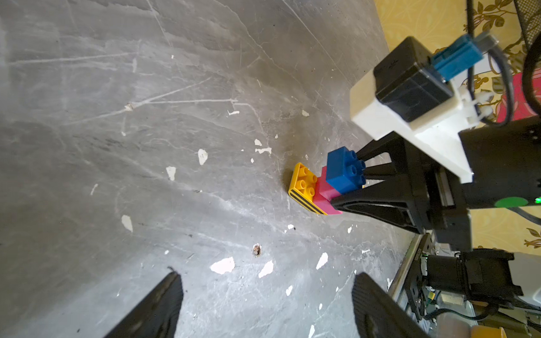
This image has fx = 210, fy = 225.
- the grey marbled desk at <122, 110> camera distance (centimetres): 14.9
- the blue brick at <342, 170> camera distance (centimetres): 19.4
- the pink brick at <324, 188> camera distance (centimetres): 22.3
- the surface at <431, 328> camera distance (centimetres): 44.7
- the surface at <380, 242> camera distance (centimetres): 37.7
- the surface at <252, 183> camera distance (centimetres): 21.5
